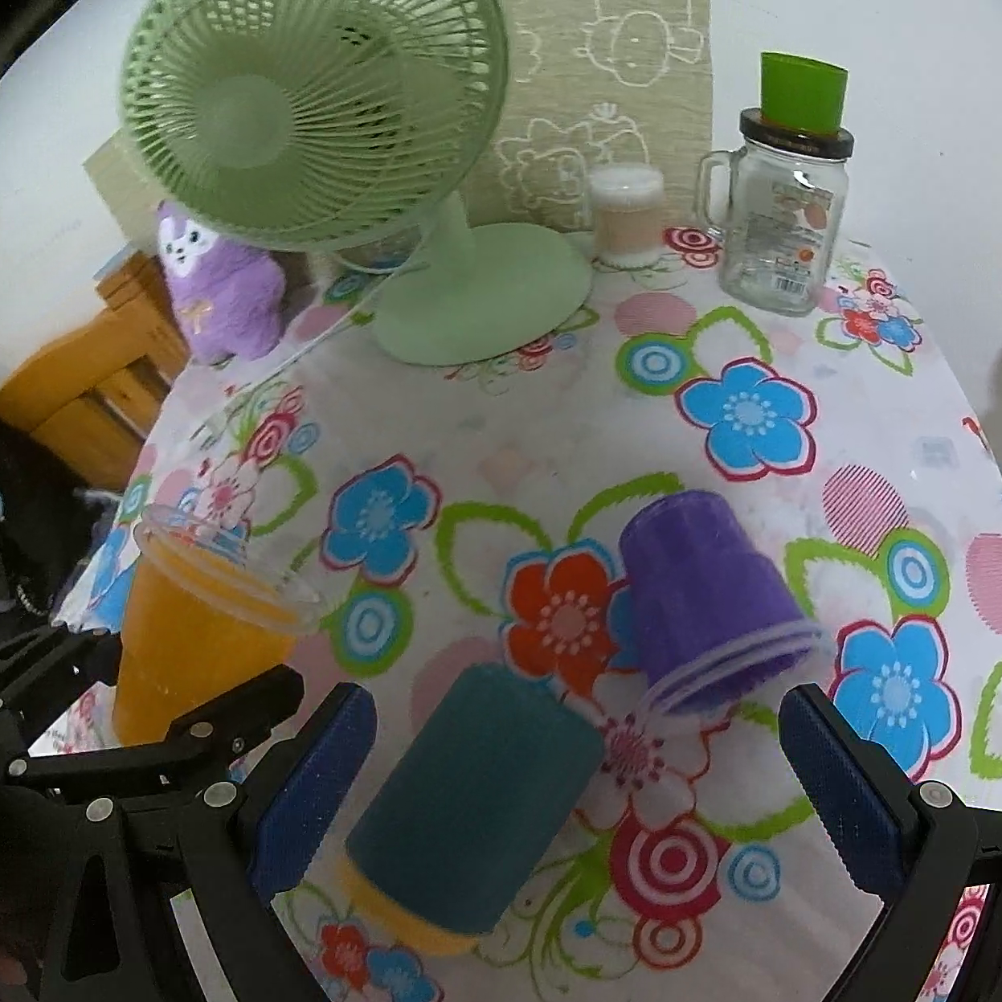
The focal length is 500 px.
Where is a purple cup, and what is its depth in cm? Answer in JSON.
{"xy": [705, 601], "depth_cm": 16.1}
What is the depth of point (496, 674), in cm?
17.5
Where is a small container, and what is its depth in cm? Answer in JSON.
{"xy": [624, 215], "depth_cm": 30.2}
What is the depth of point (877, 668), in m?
0.20
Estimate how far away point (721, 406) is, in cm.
27.4
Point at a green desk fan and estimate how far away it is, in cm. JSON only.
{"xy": [387, 215], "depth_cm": 20.3}
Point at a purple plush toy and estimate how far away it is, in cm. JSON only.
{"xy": [218, 280], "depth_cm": 29.2}
